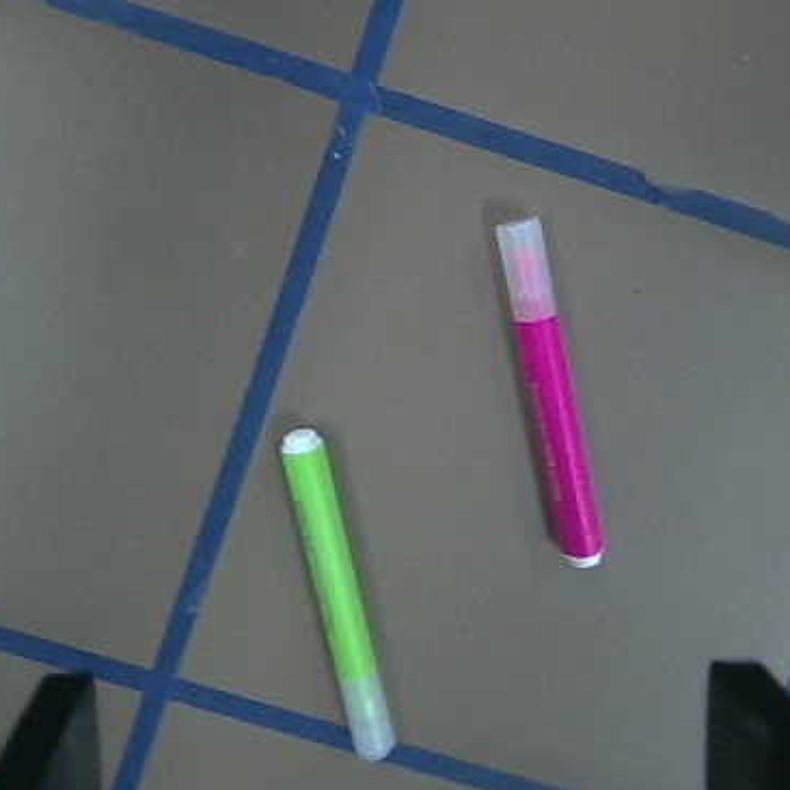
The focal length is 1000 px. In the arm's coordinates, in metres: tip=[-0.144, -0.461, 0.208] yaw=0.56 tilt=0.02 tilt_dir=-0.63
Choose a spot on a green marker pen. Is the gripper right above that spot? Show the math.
Green marker pen: at (305, 452)
Where the gripper would land: (351, 411)
Error right in the picture ≈ -0.017 m
Error up in the picture ≈ -0.012 m
Picture right, in the arm's axes = (cos(yaw), sin(yaw)) = (cos(0.56), sin(0.56)) = (0.847, 0.531)
Picture up, in the arm's axes = (-sin(yaw), cos(yaw)) = (-0.531, 0.847)
Move = error right · picture right + error up · picture up = -0.017 · (0.847, 0.531) + (-0.012) · (-0.531, 0.847) = (-0.008, -0.019) m
Target = tip + move = (-0.144, -0.461) + (-0.008, -0.019) = (-0.152, -0.480) m
Distance to move = √((-0.008)² + (-0.019)²) = 0.021 m
Lined up (within 0.02 m)? 0.021 ≥ 0.02, so no
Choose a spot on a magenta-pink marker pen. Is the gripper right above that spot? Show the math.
Magenta-pink marker pen: at (568, 491)
Where the gripper would land: (351, 411)
Error right in the picture ≈ 0.078 m
Error up in the picture ≈ -0.029 m
Picture right, in the arm's axes = (cos(yaw), sin(yaw)) = (cos(0.56), sin(0.56)) = (0.847, 0.531)
Picture up, in the arm's axes = (-sin(yaw), cos(yaw)) = (-0.531, 0.847)
Move = error right · picture right + error up · picture up = 0.078 · (0.847, 0.531) + (-0.029) · (-0.531, 0.847) = (0.081, 0.017) m
Target = tip + move = (-0.144, -0.461) + (0.081, 0.017) = (-0.063, -0.444) m
Distance to move = √(0.081² + 0.017²) = 0.083 m
Lined up (within 0.02 m)? 0.083 ≥ 0.02, so no
